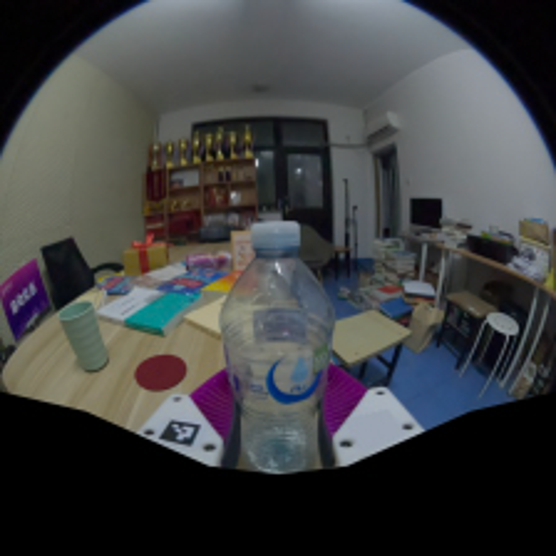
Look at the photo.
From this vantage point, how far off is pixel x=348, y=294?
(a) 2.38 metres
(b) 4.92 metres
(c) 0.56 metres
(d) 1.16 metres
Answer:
a
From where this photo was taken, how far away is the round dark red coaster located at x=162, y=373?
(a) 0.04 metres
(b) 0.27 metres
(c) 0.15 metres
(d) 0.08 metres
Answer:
b
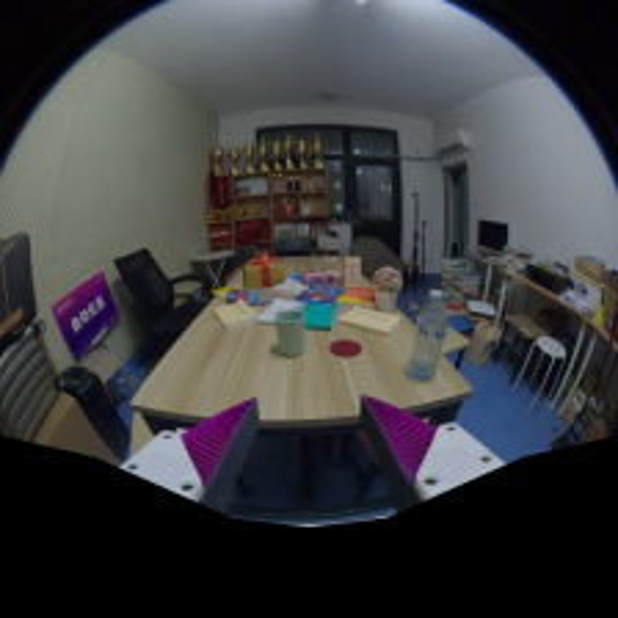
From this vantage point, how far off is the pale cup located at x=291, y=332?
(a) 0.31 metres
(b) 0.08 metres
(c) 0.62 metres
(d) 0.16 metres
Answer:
c
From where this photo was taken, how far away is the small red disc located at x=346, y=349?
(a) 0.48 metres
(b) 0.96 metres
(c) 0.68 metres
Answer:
c
